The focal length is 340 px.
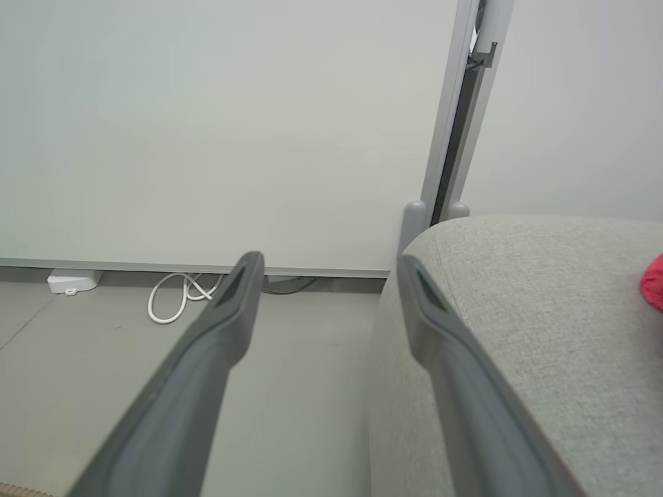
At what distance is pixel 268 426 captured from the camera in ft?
1.659

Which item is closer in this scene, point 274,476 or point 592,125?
point 274,476

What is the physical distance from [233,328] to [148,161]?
601mm

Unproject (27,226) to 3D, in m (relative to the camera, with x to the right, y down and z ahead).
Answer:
(-0.598, -0.044, 0.647)

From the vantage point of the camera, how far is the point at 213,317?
0.081 metres

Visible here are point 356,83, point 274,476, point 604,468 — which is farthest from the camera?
point 356,83

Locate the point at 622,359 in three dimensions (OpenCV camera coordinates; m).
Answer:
(0.158, 0.060, 0.177)

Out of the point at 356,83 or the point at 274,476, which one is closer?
the point at 274,476

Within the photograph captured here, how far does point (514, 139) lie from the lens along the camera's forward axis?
56.0 centimetres

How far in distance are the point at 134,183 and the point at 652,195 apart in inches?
37.84

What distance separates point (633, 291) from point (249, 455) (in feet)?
1.583

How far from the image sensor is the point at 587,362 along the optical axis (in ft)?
0.588

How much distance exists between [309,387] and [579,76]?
0.656 metres

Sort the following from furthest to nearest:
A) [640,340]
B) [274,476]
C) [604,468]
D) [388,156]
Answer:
[388,156], [274,476], [640,340], [604,468]

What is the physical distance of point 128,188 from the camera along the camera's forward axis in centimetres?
60.6

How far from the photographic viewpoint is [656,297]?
207mm

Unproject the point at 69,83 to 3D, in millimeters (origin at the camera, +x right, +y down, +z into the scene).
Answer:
(-408, -256, 508)

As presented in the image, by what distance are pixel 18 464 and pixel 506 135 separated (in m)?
0.875

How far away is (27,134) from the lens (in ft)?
1.801

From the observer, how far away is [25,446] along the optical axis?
1.493 ft

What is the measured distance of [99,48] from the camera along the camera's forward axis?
19.03 inches

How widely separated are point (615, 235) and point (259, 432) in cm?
50.4

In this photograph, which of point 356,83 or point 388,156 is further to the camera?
point 388,156
